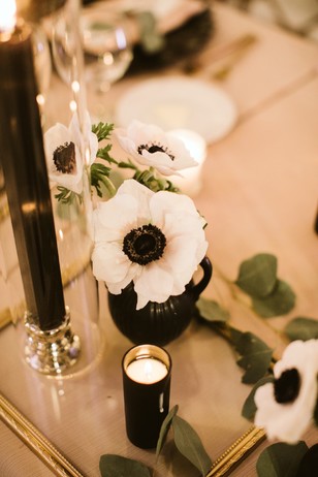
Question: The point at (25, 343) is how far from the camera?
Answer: 91.9 cm

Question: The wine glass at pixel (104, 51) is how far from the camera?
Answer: 120.3 cm

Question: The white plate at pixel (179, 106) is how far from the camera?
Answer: 126.2 cm

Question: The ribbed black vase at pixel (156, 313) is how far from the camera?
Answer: 86.5 cm

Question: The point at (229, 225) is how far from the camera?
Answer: 108.0 cm

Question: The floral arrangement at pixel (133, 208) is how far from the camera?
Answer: 81.6 cm

